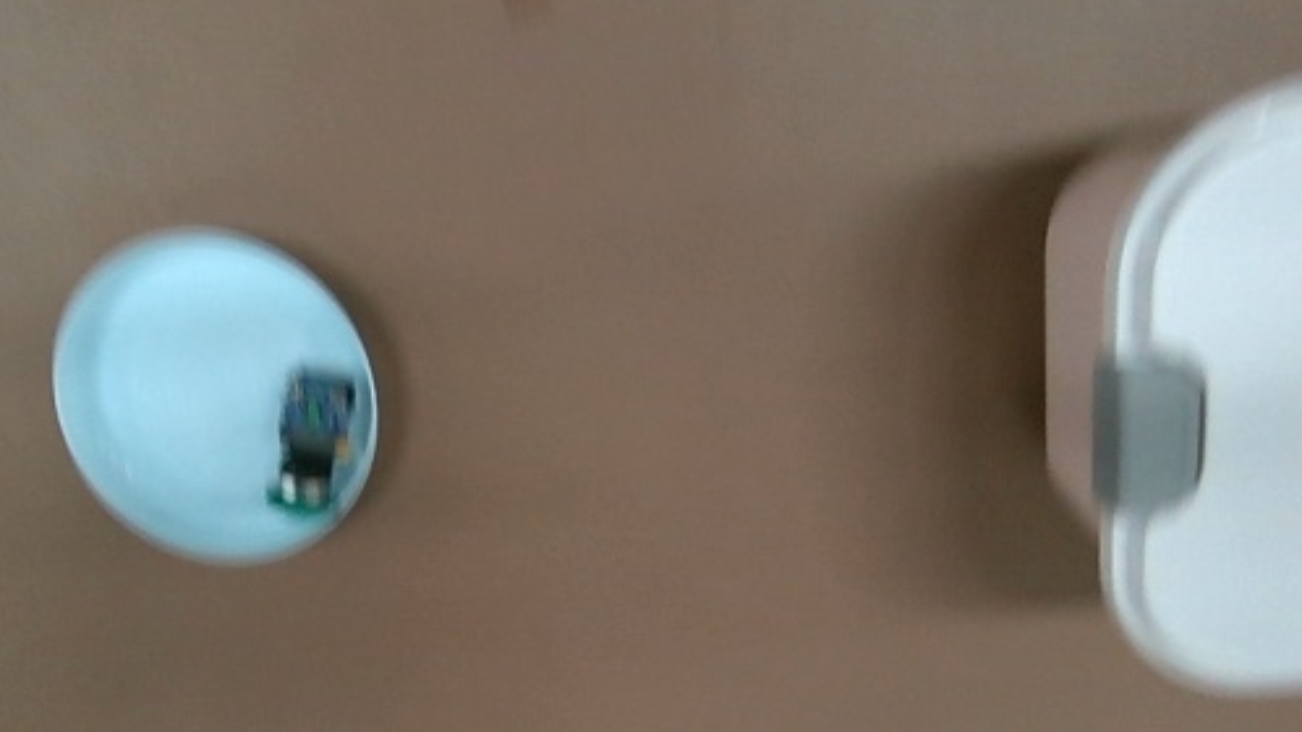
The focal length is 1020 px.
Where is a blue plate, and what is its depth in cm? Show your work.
Location: (186, 330)
Endpoints: (214, 231), (214, 560)
Size in pixels = 560 - 231 = 329 px
Real size ≈ 19.0 cm
Distance = focal length · real size / size in pixels = 1020 · 19.0 / 329 = 58.9 cm
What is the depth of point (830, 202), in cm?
51.5
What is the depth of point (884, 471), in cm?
55.6
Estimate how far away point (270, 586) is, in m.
0.613
